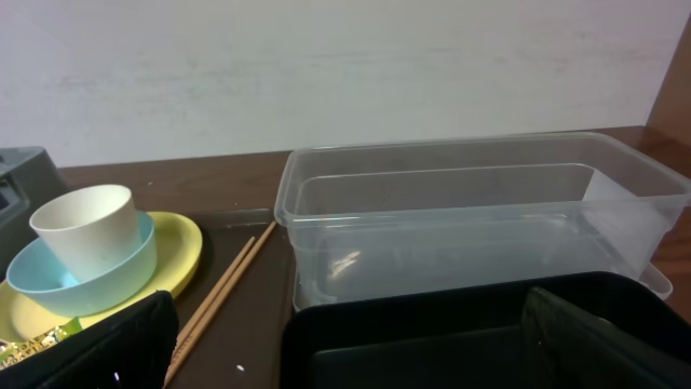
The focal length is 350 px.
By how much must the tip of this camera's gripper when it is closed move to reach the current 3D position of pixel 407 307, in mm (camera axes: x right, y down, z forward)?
(48, 49, 162)

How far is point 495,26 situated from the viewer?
515 millimetres

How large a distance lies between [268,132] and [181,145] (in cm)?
15.1

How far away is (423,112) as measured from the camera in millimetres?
580

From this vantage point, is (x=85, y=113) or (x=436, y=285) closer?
(x=436, y=285)

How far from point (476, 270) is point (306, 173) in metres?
0.178

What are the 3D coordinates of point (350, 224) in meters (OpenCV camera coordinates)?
(0.006, 0.022, 0.253)

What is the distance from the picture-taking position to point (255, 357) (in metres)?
0.269

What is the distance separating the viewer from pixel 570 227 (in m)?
0.263

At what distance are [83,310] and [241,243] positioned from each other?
151mm

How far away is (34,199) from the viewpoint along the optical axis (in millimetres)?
395

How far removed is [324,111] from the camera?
57.4cm

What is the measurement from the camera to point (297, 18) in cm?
50.2

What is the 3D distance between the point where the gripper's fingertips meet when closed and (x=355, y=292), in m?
0.213

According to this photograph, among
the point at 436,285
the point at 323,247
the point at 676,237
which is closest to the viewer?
the point at 323,247

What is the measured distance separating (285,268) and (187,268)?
9.5 centimetres

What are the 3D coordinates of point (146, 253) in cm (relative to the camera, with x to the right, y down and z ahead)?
(-18.1, 5.6, 32.2)

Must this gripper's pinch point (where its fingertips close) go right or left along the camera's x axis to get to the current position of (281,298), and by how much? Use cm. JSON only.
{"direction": "left", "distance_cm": 5.5}

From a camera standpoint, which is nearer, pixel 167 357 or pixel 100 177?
pixel 167 357

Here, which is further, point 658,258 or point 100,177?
point 100,177

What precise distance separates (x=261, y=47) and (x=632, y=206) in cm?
48.3

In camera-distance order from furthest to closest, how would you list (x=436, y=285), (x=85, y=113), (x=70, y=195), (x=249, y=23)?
1. (x=85, y=113)
2. (x=249, y=23)
3. (x=70, y=195)
4. (x=436, y=285)

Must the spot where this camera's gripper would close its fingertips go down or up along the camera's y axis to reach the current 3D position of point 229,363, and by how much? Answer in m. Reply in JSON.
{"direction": "down", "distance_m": 0.095}

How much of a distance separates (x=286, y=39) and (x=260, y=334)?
41.3 cm

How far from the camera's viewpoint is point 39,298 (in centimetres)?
28.2

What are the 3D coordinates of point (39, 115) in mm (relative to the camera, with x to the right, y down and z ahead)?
(-493, -127, 564)

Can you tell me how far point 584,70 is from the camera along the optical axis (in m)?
0.551
